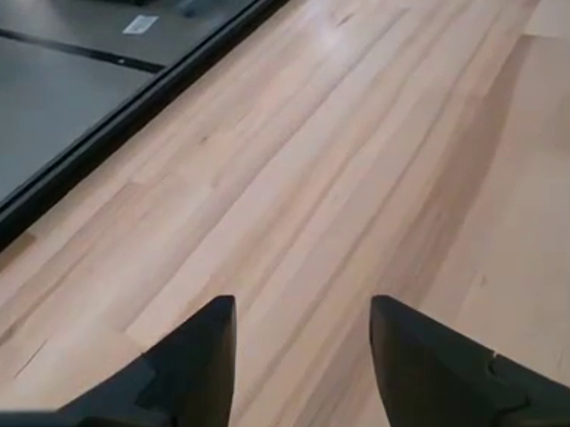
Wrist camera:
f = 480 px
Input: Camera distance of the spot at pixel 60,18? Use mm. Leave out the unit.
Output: 2816
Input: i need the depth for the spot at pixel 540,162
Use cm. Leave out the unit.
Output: 33.2
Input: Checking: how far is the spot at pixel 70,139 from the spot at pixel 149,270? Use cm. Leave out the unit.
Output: 185.3
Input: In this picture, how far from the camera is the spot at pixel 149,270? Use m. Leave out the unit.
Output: 0.309
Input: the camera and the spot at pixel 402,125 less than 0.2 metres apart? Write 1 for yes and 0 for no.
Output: 0
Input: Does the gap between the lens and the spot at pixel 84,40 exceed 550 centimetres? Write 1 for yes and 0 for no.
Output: 0
